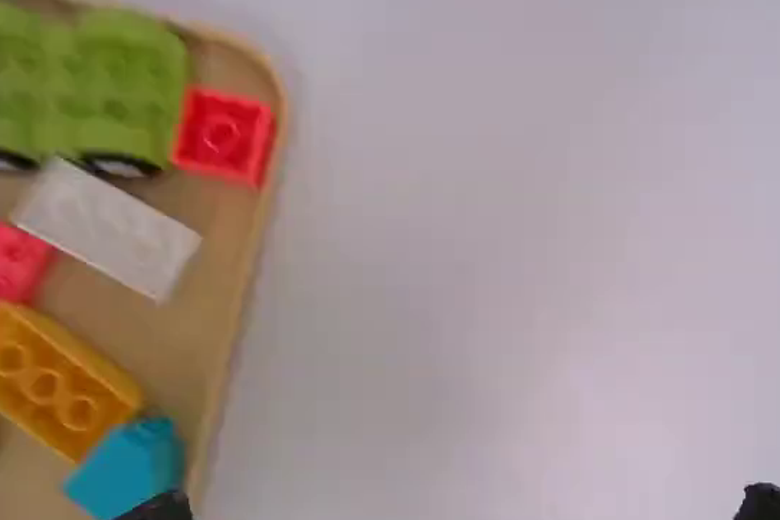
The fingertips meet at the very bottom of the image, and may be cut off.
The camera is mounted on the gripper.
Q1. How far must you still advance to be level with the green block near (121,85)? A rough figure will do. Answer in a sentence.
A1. Moving straight along its axis, the tool tip reaches the level of the green block near (121,85) after 165 millimeters.

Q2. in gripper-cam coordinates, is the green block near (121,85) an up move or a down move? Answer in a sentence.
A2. In the camera picture, the vertical way to aim at the green block near (121,85) is up.

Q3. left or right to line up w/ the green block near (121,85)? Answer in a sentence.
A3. Aligning the TCP with the green block near (121,85) requires a shift to the left.

